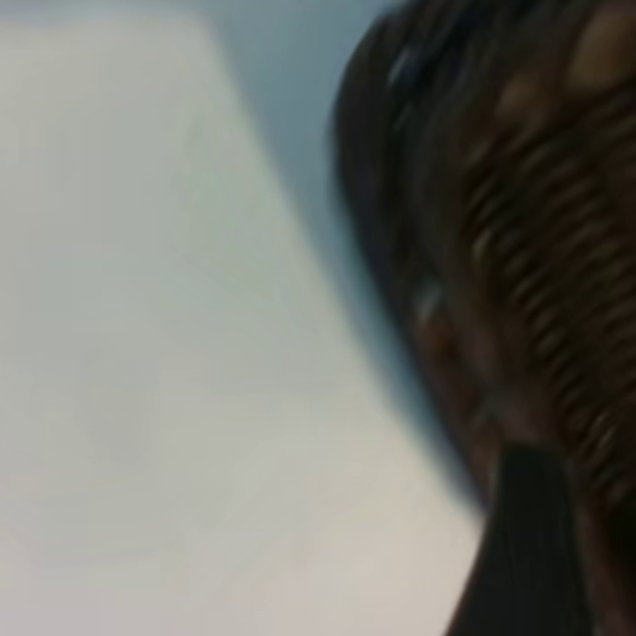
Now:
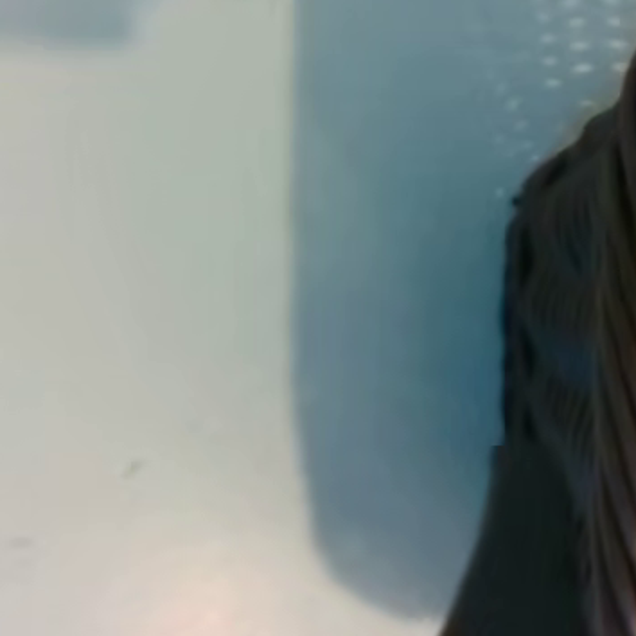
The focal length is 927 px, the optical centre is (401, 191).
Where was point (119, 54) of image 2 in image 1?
out of view
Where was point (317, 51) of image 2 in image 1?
out of view
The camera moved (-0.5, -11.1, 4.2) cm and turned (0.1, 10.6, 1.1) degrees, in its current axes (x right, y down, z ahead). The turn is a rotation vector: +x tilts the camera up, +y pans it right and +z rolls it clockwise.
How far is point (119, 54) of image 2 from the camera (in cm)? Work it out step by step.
In image 1: out of view, so can't triangulate
Depth by eye ≈ 25.0 cm
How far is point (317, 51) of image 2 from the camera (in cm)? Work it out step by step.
In image 1: out of view, so can't triangulate
Depth by eye ≈ 25.8 cm
